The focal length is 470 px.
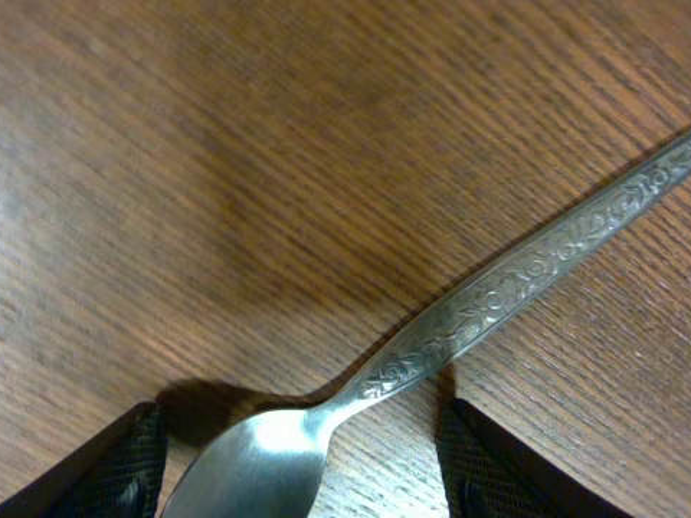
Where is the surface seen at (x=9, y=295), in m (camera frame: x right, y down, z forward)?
(-0.065, 0.007, 0.085)

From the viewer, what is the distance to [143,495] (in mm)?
81

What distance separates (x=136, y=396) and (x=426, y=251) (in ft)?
0.214

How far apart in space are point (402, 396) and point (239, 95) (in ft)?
0.217

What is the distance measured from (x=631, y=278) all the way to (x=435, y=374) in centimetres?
4.2

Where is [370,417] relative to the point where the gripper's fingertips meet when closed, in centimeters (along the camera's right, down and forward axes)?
(1.4, -0.1, 0.3)

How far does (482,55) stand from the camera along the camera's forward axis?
82mm

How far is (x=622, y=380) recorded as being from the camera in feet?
0.327

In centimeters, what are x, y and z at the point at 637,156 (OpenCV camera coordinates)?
(5.3, -1.9, 8.9)

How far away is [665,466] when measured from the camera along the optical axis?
0.106m

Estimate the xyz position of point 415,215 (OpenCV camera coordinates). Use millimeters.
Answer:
(13, -8, 88)

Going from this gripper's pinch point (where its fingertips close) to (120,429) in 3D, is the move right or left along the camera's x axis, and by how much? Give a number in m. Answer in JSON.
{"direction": "left", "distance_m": 0.029}

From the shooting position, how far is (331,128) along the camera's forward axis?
0.273 ft

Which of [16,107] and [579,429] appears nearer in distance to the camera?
[16,107]

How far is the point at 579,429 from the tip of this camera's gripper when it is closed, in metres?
0.059

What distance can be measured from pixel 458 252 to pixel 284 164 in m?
0.037

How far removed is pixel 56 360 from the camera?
0.292 feet

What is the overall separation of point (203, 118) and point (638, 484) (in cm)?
11.8

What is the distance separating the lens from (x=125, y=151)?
0.265 ft

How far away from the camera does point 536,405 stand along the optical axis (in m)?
0.100

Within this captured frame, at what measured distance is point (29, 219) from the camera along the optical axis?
0.270 ft
